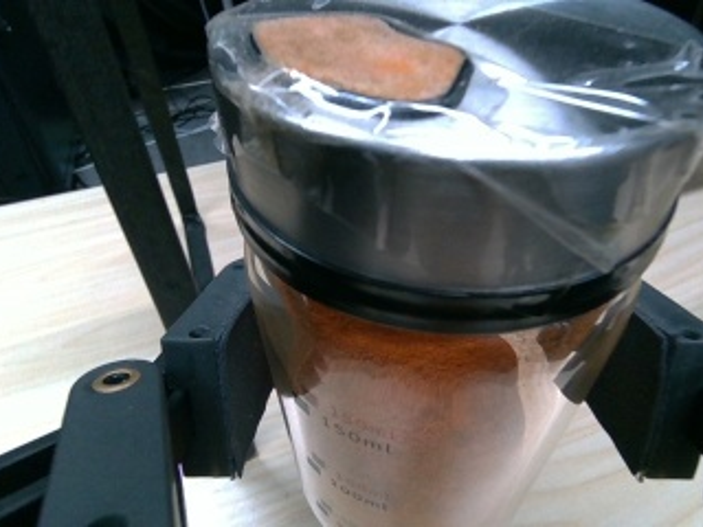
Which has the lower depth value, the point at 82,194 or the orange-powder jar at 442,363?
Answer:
The orange-powder jar at 442,363.
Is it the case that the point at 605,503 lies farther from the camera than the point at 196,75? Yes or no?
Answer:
No.
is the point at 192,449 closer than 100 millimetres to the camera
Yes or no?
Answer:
Yes.
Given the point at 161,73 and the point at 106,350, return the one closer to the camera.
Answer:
The point at 106,350.
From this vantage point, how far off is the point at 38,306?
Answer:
291 millimetres.
